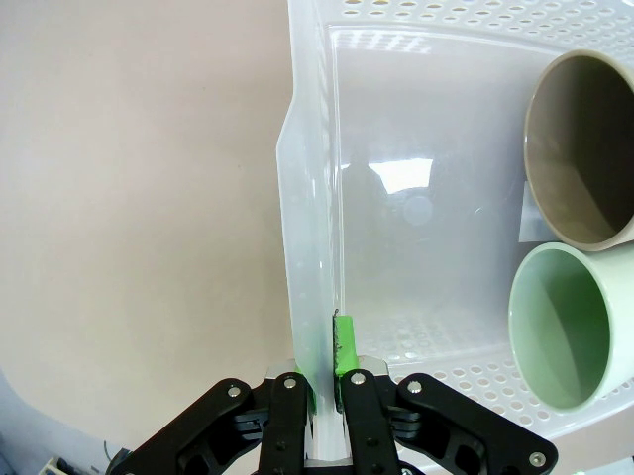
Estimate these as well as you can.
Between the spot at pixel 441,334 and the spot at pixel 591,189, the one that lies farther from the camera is the spot at pixel 441,334.
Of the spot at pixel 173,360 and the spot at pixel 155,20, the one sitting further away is the spot at pixel 173,360.
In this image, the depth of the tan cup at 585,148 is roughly 7 in.
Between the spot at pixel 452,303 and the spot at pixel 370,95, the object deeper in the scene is the spot at pixel 452,303.
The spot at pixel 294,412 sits 4 in from the camera.
